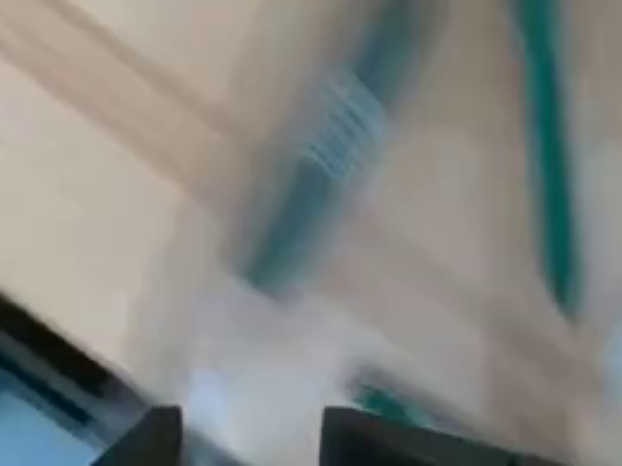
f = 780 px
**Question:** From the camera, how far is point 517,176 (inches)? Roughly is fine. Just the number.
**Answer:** 8

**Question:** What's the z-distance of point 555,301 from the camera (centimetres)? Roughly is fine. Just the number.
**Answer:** 21

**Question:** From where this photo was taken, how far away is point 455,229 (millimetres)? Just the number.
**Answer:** 206

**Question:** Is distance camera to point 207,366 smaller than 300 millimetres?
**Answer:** Yes

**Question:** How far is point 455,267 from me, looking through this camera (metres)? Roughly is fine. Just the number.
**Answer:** 0.21

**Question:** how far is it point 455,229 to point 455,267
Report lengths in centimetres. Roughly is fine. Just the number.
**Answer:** 1

